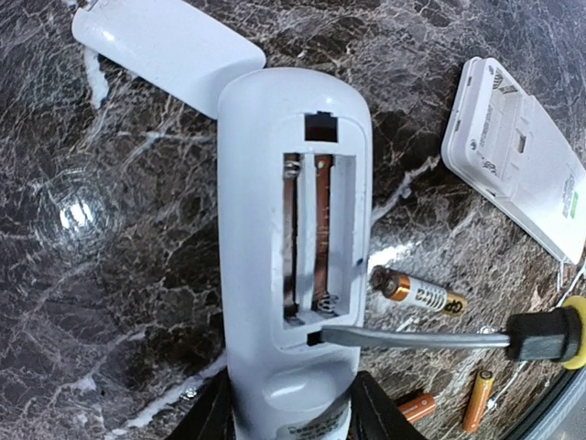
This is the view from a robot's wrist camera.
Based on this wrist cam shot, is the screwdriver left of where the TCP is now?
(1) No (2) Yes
(1)
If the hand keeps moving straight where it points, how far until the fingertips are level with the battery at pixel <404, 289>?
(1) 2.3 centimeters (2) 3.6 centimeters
(1)
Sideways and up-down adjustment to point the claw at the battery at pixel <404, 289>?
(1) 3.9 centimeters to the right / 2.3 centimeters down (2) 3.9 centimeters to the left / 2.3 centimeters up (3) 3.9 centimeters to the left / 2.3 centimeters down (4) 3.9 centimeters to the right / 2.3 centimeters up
(4)
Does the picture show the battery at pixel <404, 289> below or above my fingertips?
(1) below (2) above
(2)
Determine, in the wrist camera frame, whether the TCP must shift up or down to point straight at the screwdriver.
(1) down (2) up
(2)
